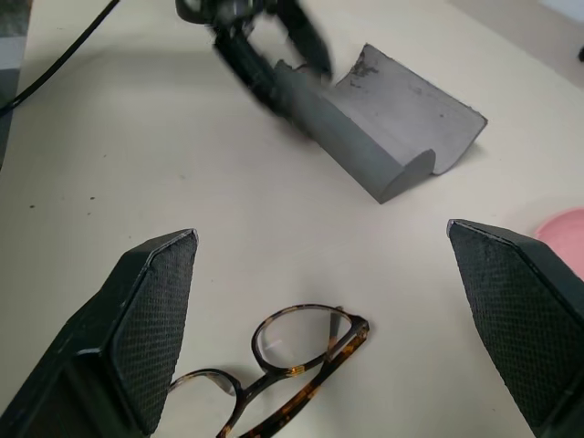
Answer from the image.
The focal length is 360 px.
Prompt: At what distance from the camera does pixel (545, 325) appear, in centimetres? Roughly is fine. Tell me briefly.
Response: The distance between the lens and pixel (545, 325) is 6 cm.

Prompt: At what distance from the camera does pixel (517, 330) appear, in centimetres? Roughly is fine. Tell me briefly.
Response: The distance between the lens and pixel (517, 330) is 7 cm.

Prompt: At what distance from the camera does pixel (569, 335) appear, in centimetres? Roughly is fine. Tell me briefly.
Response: The distance between the lens and pixel (569, 335) is 6 cm.

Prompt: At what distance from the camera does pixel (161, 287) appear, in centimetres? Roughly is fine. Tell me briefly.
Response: The distance between the lens and pixel (161, 287) is 8 cm.

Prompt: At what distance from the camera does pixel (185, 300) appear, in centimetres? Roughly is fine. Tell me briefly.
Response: The distance between the lens and pixel (185, 300) is 9 cm.

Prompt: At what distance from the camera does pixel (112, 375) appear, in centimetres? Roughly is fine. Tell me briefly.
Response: The distance between the lens and pixel (112, 375) is 6 cm.

